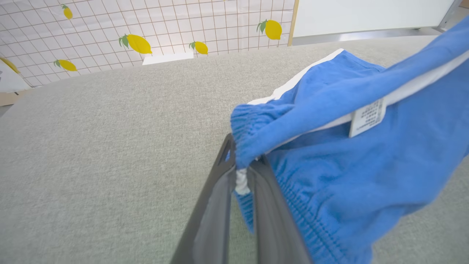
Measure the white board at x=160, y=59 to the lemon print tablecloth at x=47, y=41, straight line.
Looks like 449 mm.
